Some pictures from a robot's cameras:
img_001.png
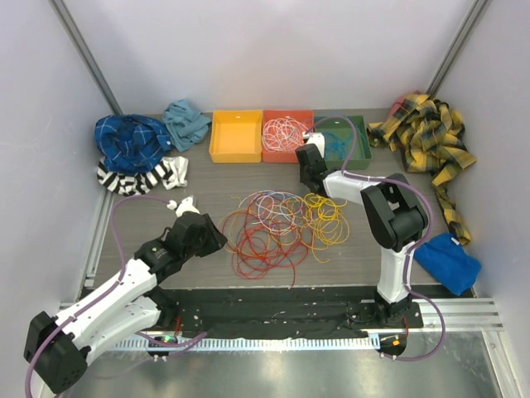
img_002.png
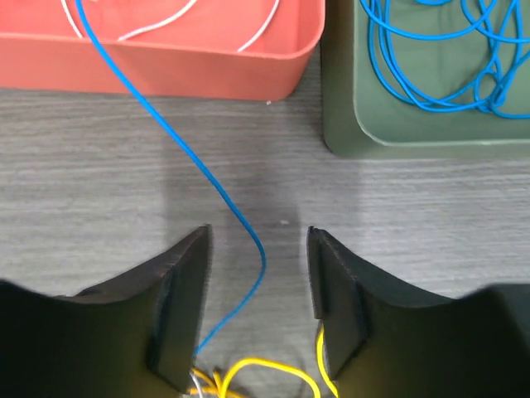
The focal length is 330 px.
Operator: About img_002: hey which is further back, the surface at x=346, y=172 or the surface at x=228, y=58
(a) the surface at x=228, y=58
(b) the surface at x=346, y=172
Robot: b
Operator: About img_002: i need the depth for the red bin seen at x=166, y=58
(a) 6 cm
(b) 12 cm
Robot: b
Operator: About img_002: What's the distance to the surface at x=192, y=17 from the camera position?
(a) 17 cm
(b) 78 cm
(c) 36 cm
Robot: a
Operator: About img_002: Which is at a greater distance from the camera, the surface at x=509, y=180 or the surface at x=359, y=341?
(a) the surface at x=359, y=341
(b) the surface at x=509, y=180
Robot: b
